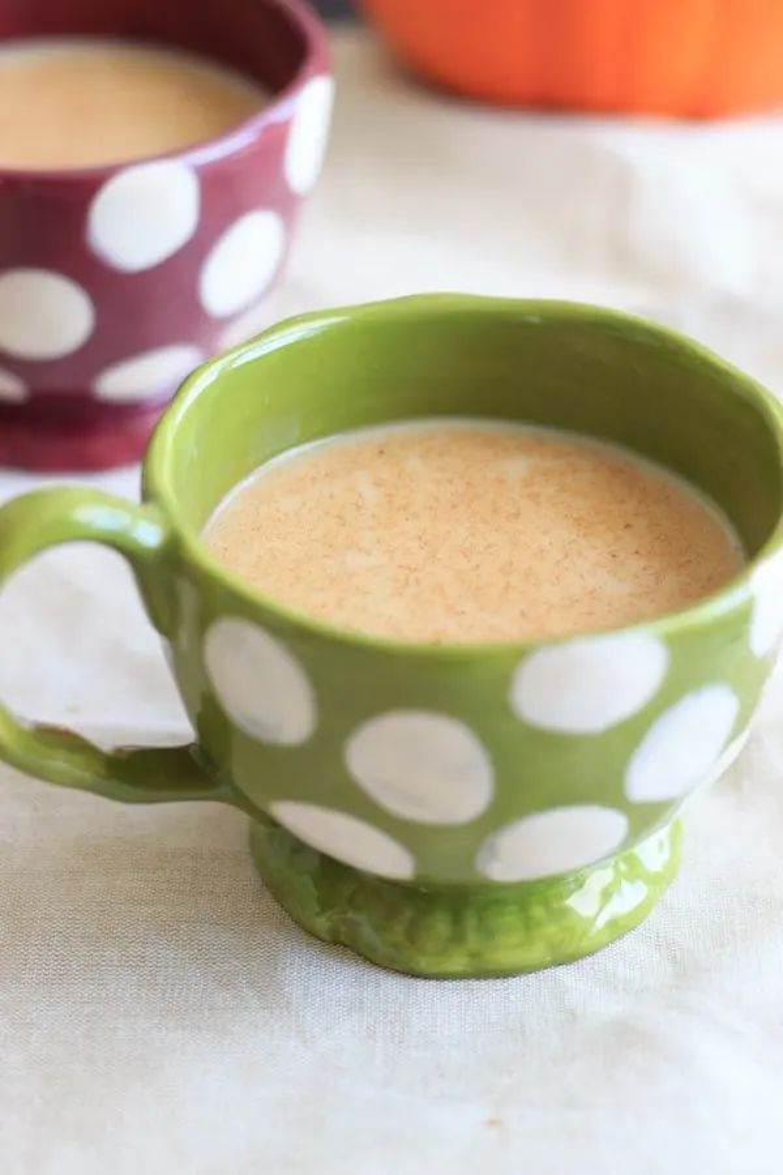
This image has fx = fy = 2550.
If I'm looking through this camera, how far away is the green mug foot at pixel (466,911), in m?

around 0.436 m

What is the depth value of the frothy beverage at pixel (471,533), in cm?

around 44.6 cm

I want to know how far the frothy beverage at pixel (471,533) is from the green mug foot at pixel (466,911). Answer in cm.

around 6.6 cm

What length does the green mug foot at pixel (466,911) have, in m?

around 0.065 m

